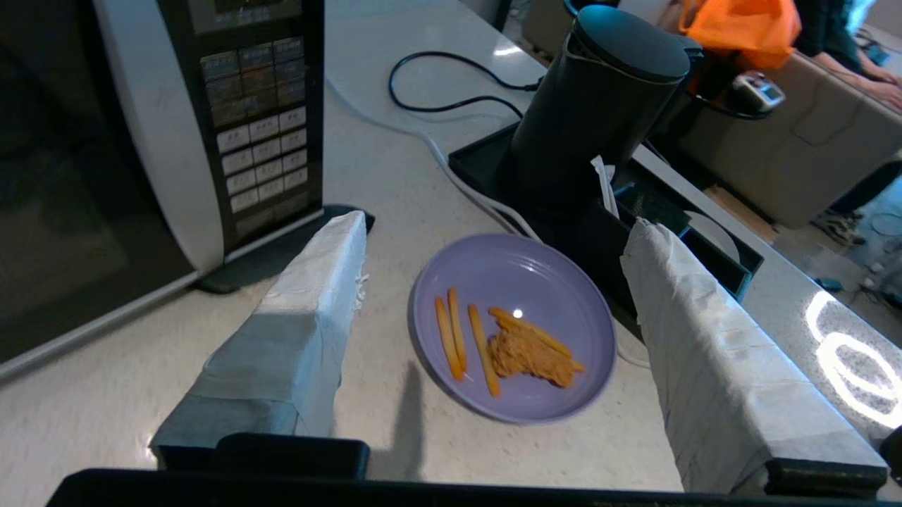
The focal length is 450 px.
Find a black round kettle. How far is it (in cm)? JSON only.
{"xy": [621, 65], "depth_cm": 38.8}
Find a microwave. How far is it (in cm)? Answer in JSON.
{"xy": [161, 90], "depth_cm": 22.5}
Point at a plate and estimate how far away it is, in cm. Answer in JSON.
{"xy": [509, 273], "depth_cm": 45.4}
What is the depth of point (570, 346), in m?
0.43
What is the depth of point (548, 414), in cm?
38.0
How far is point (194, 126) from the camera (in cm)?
25.3
